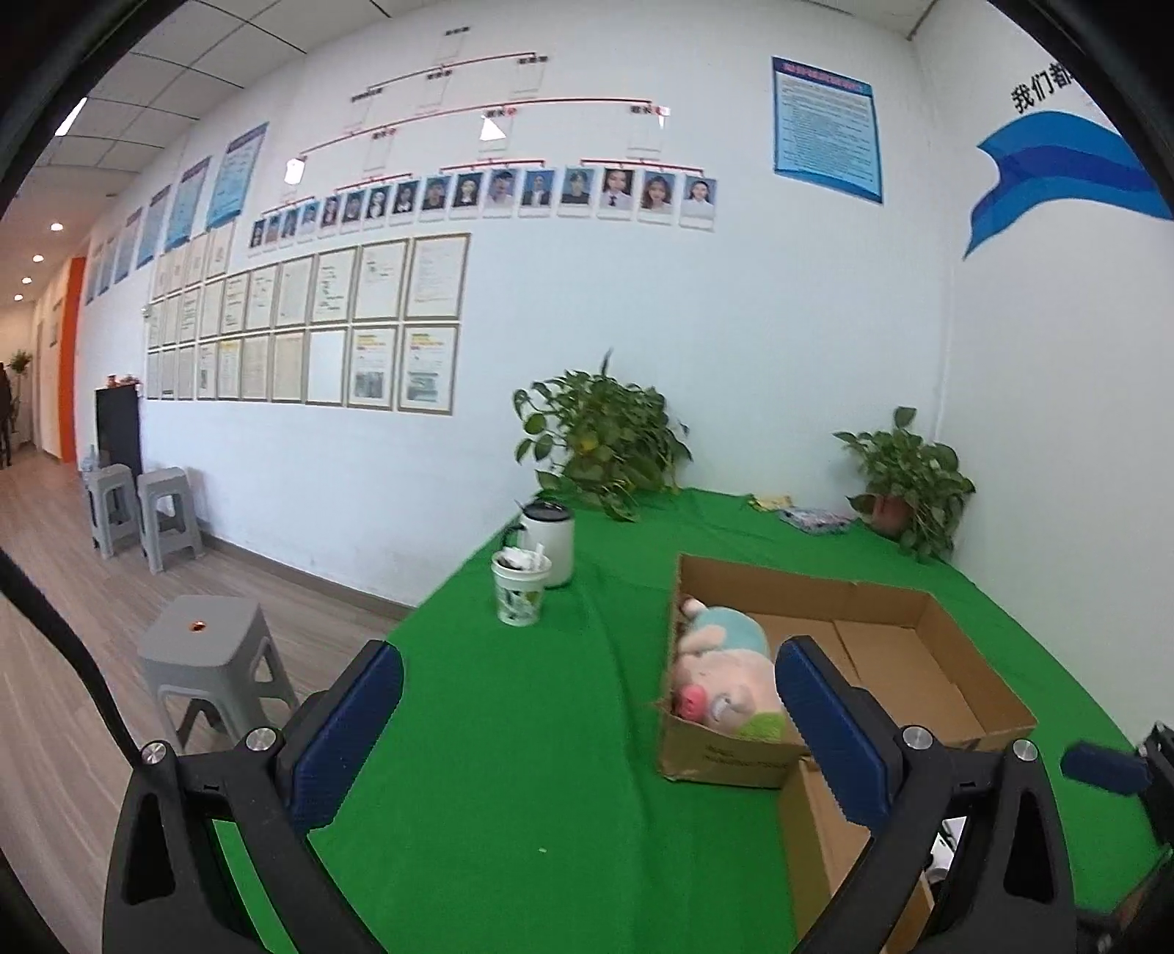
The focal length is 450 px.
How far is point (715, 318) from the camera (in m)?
1.253
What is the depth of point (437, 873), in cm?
22.6
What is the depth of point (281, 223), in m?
1.425
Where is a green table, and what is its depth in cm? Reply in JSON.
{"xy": [529, 734], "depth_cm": 38.3}
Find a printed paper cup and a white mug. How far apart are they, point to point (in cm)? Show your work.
Printed paper cup: pixel (519, 587), depth ≈ 55.1 cm
White mug: pixel (551, 539), depth ≈ 66.0 cm
Offset across the image ≈ 6.1 cm
Depth offset = 66.0 − 55.1 = 10.9 cm
Total distance = √(offset across the image² + depth offset²) = √(6.1² + 10.9²) = 12.5 cm
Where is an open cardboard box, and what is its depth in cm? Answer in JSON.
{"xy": [910, 630], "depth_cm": 60.9}
